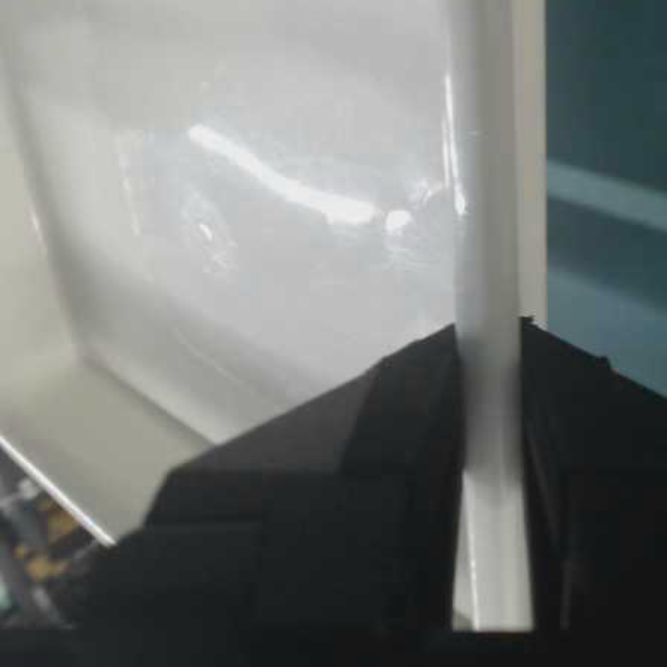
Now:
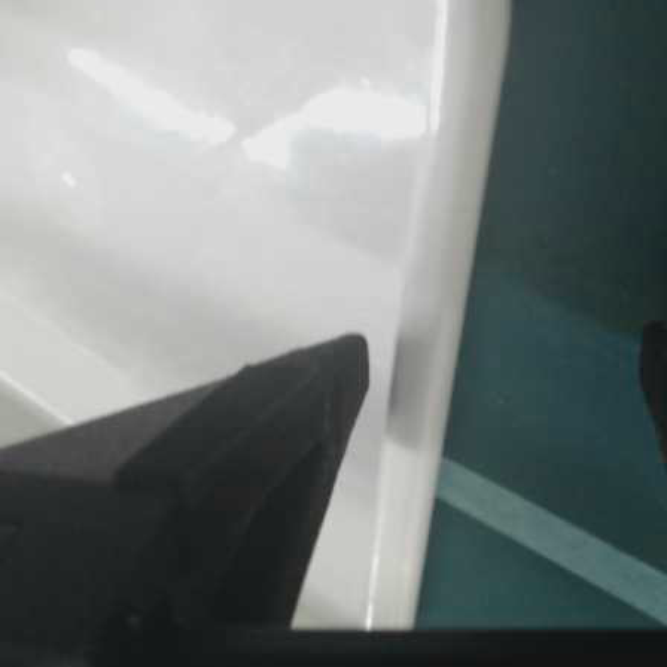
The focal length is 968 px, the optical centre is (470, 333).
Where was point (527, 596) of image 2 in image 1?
out of view
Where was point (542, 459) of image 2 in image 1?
out of view
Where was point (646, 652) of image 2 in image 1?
on the gripper
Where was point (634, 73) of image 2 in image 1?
out of view
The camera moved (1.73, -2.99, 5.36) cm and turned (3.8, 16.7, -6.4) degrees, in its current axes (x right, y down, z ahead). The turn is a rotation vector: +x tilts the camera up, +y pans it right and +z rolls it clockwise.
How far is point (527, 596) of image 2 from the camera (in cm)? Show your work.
Match in image 1: out of view, so can't triangulate
Estimated depth ≈ 21.4 cm
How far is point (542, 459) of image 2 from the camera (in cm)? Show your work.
Match in image 1: out of view, so can't triangulate
Estimated depth ≈ 19.7 cm
